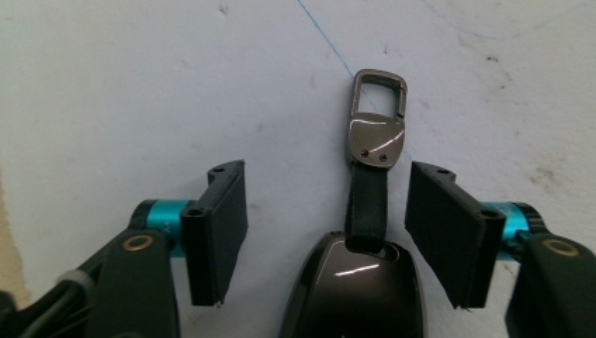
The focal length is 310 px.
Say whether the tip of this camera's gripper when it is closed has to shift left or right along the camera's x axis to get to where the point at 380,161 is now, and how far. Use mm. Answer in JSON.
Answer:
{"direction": "right", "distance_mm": 19}

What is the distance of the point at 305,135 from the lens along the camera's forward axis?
0.389 ft

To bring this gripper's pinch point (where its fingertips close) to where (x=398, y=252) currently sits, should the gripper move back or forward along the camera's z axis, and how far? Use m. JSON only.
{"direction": "back", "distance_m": 0.022}

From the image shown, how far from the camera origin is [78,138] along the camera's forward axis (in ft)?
0.37

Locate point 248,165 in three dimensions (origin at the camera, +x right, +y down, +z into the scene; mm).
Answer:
(-19, -1, 114)

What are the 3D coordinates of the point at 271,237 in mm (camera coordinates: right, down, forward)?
(-9, 24, 106)

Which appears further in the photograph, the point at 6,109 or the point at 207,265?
the point at 6,109

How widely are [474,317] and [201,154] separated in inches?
4.34

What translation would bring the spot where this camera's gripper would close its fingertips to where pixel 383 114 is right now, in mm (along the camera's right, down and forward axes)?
(24, -29, 8)

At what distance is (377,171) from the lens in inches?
4.20

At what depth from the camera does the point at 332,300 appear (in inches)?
3.28

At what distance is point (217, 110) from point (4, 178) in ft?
0.26

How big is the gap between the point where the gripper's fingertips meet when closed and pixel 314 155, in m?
0.01

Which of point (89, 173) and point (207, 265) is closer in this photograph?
point (207, 265)

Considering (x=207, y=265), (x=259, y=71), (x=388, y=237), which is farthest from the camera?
(x=259, y=71)

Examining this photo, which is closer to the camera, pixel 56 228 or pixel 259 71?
pixel 56 228

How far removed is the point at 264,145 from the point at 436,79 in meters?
0.08

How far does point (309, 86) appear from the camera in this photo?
0.412 feet

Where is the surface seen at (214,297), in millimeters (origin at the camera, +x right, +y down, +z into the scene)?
(-19, 29, 69)

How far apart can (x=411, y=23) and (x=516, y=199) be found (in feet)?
0.29

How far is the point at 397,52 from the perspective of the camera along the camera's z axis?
13.3cm

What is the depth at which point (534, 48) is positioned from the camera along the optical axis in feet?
0.45

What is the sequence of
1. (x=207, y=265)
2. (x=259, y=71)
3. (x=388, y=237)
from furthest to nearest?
(x=259, y=71) → (x=388, y=237) → (x=207, y=265)

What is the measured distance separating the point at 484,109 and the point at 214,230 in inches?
4.69

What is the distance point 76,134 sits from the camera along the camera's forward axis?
11.4 cm

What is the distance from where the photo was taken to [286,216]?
10.8 cm

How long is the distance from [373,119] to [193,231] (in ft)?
0.25
